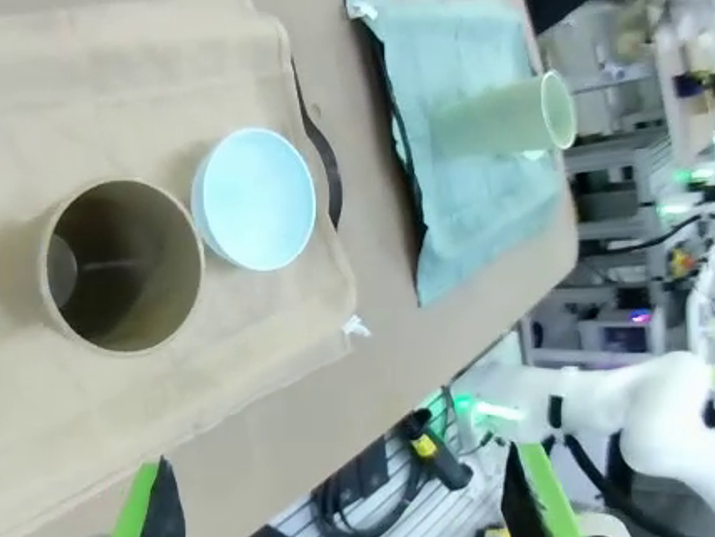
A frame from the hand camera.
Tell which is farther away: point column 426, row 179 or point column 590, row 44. Point column 590, row 44.
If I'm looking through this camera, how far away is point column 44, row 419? Around 15.1 inches.
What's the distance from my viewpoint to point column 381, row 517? Around 34.5 inches.
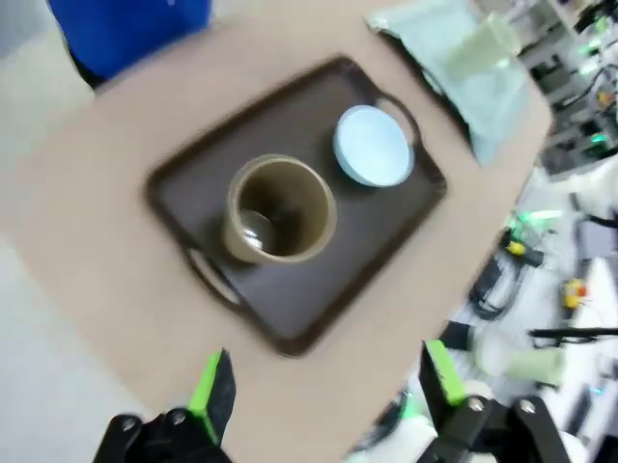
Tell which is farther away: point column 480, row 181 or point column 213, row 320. Point column 480, row 181.
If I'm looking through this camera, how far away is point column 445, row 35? Around 26.1 inches.
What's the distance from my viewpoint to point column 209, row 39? Around 17.9 inches.
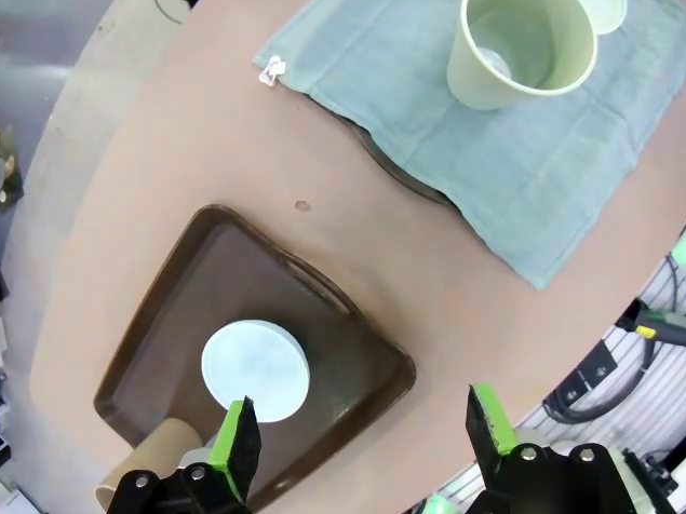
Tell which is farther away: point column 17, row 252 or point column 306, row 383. Point column 17, row 252.
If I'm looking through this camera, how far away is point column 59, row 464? Around 70.1 inches.
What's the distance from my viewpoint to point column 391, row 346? Around 15.8 inches.
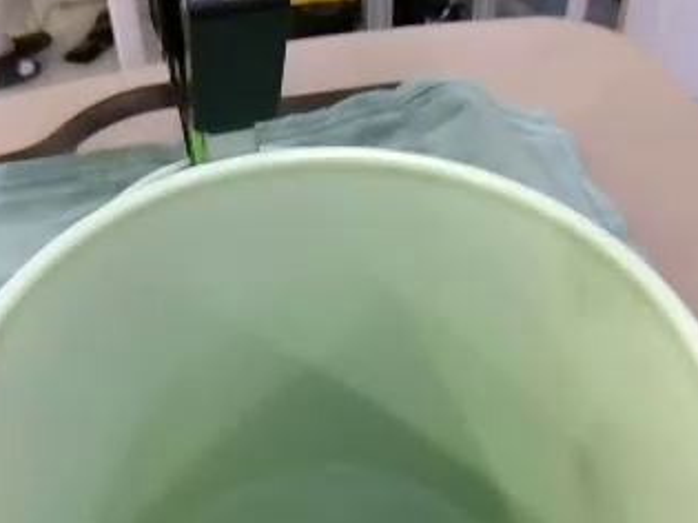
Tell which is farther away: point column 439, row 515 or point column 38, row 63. Point column 38, row 63.
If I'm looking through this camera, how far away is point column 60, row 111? Around 16.6 inches.
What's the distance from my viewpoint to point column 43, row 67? Around 85.6 inches.
